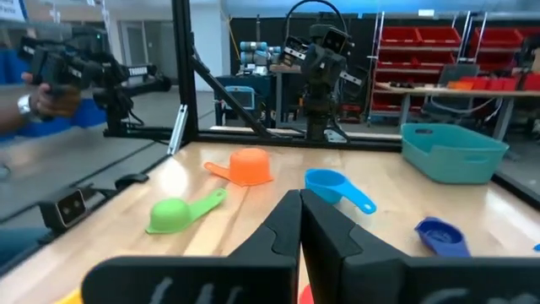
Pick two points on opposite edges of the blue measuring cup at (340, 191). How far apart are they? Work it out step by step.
True size ≈ 13.1 cm
Opposite edges: (307, 169), (372, 213)
Size in pixels = sqrt((372 - 307)^2 + (213 - 169)^2) = 78 px
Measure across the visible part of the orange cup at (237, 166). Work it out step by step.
True size ≈ 6.9 cm
Opposite edges: (235, 152), (241, 186)
Size in pixels = sqrt((241 - 235)^2 + (186 - 152)^2) = 35 px
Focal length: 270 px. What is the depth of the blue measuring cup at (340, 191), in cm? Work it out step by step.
Distance = focal length * true size / size in pixels = 270 * 13.1 / 78 = 45.3 cm
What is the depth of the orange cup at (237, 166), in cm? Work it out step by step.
Distance = focal length * true size / size in pixels = 270 * 6.9 / 35 = 53.2 cm
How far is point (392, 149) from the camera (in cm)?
70.3
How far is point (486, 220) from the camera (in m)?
0.411
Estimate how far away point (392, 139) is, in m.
0.749
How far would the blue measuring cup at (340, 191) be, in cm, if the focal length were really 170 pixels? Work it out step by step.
Distance = focal length * true size / size in pixels = 170 * 13.1 / 78 = 28.6 cm
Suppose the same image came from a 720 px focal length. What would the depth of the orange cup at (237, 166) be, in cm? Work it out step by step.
Distance = focal length * true size / size in pixels = 720 * 6.9 / 35 = 141.9 cm
